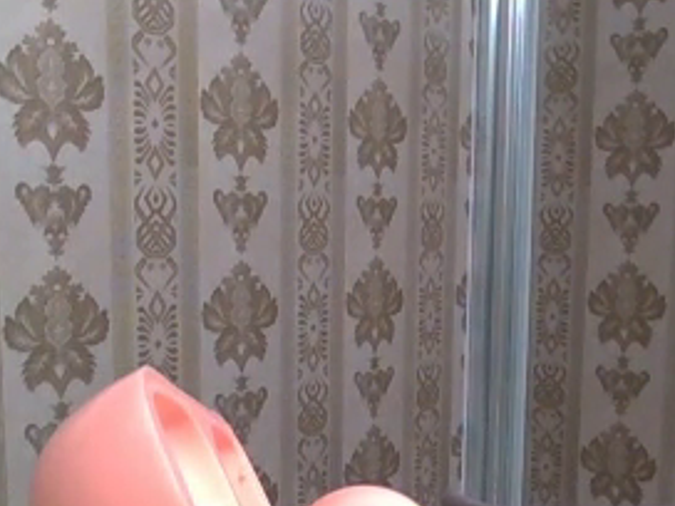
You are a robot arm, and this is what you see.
- What is the depth value of the surface at (445,301), in m? Answer in a sentence.
- It's about 0.836 m away.
- The surface at (53,410) or the surface at (373,50), farther from camera? Tell me briefly.
- The surface at (373,50), I'd say.
- how far away is the surface at (137,65) from the camera in this shot
[m] Answer in a sentence.
- I'd say 0.598 m.
